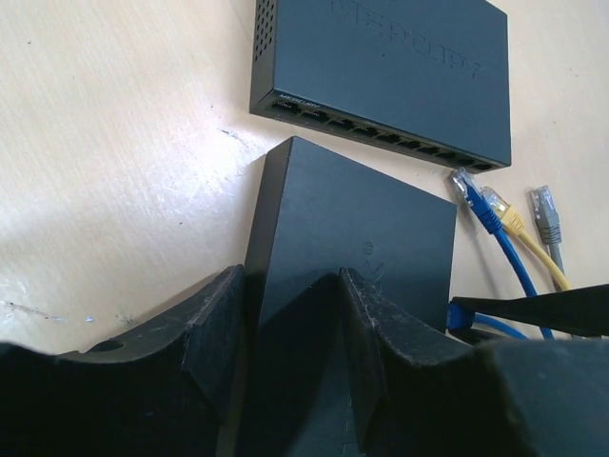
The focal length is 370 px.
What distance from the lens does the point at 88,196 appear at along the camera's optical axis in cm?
12.7

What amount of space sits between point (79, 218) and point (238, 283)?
5.8 centimetres

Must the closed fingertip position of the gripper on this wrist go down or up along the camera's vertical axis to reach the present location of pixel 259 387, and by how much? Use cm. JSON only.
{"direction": "down", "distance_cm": 3.7}

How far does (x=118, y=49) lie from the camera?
0.135 m

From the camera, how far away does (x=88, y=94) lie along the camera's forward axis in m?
0.129

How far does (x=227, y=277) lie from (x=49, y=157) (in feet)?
0.232

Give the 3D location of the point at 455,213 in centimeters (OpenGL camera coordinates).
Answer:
(7.4, 1.0, -18.5)

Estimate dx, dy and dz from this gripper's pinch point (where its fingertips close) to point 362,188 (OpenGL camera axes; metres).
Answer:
(0.029, 0.035, -0.006)

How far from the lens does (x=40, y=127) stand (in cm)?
12.1

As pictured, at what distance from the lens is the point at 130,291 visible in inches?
5.18

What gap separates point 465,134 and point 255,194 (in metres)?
0.121

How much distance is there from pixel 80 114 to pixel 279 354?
0.109m

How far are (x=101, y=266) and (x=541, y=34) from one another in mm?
361

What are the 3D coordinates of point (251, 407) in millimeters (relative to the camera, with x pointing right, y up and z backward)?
(-19, -59, -127)

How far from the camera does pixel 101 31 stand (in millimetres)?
133

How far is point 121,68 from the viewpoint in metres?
0.135

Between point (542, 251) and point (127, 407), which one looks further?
point (542, 251)

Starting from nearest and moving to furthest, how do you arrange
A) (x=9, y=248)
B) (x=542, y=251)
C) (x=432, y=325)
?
1. (x=9, y=248)
2. (x=432, y=325)
3. (x=542, y=251)

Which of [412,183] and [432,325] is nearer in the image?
[432,325]

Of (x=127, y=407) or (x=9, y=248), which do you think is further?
(x=9, y=248)

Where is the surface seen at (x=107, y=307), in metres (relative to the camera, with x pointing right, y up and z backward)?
(-0.069, -0.025, -0.127)

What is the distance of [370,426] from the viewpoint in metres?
0.086

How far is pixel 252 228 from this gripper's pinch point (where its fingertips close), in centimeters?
2.6

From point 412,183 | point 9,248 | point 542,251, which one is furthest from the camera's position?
point 542,251

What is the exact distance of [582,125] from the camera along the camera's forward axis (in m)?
0.326

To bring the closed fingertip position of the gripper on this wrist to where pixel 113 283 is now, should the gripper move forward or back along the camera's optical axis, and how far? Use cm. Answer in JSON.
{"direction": "back", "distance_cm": 2.1}

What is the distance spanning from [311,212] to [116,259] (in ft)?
0.235
